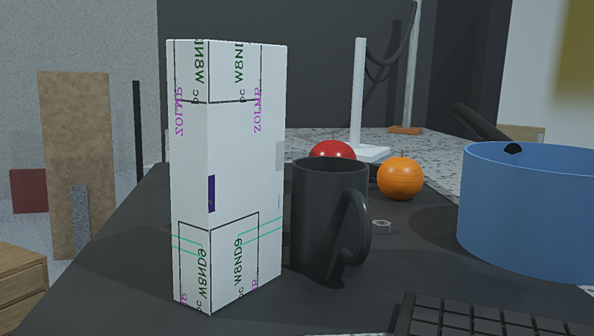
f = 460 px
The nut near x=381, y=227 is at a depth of 489 mm.
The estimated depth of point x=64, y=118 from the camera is 2420 mm.
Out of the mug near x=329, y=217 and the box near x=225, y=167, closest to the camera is the box.
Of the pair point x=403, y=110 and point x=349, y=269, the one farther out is point x=403, y=110.
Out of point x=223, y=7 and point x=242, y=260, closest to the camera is point x=242, y=260.
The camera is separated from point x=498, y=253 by 420 mm.
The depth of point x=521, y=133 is 2307 mm.
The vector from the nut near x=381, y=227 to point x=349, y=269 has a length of 112 mm.
